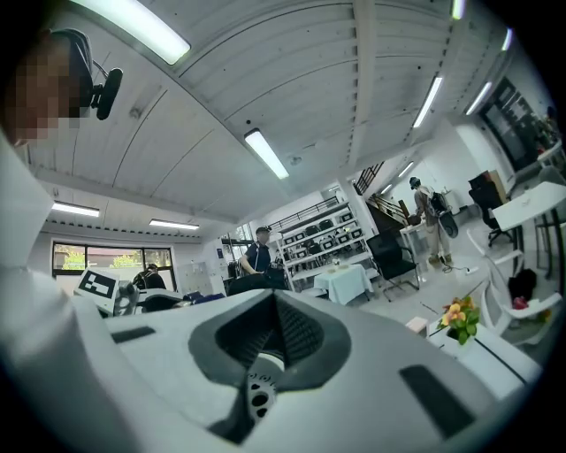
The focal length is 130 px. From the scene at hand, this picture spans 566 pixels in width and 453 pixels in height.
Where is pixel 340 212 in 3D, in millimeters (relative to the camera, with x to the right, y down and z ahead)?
(1483, -307, 2913)

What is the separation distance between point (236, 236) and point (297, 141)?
392.8cm

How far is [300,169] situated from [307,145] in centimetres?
66.1

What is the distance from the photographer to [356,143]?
2.260m

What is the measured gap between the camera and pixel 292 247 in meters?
3.250

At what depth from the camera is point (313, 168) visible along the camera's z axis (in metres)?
2.907

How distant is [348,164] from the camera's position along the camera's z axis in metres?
3.099

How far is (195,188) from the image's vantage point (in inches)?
88.32

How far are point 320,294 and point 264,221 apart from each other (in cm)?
345.3

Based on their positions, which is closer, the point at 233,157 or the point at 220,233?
the point at 233,157

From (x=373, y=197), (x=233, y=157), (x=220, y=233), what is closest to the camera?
(x=233, y=157)

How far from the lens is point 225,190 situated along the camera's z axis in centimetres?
263.8

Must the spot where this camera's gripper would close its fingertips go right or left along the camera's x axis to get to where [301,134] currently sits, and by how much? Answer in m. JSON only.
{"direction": "right", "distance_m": 0.411}

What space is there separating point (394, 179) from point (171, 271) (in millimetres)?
8285

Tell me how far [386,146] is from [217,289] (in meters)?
6.756

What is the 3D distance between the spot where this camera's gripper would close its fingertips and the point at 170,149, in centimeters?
210.4

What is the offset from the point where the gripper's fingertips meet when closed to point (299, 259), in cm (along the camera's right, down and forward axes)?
(54.5, 72.3, 289.6)

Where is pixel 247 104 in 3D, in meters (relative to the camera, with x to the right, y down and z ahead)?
(-0.330, -1.395, 1.208)

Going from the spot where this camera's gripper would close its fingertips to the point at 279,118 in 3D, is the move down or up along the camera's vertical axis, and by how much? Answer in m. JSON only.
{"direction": "up", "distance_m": 1.503}

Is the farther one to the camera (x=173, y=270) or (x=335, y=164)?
(x=173, y=270)

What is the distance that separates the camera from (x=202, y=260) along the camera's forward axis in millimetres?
4243

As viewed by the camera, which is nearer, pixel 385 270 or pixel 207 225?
pixel 385 270

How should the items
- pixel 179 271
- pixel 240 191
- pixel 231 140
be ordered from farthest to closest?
1. pixel 179 271
2. pixel 240 191
3. pixel 231 140

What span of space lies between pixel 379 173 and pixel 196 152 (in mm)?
5649

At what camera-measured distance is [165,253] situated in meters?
3.483

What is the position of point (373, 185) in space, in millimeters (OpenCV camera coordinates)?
(3861, -1611, 4483)

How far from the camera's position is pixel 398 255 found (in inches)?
62.53
